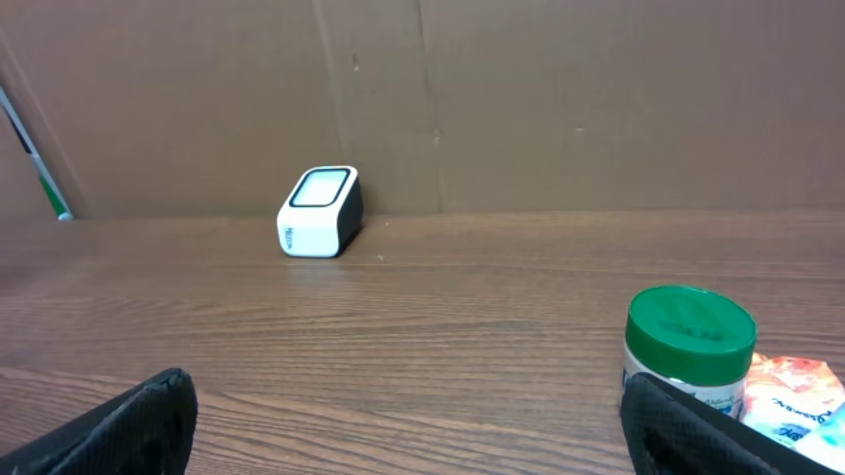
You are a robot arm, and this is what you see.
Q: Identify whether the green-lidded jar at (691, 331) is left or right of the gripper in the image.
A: right
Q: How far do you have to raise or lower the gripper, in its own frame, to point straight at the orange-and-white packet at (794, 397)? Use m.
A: down: 0.122 meters
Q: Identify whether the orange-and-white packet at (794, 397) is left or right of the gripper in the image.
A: right
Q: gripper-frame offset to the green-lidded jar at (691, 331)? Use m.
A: right: 0.155 meters, down: 0.080 meters, forward: 0.127 meters
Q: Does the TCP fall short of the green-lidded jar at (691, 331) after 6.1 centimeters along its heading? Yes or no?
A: yes
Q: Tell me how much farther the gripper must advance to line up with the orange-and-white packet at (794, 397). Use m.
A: 0.120 meters
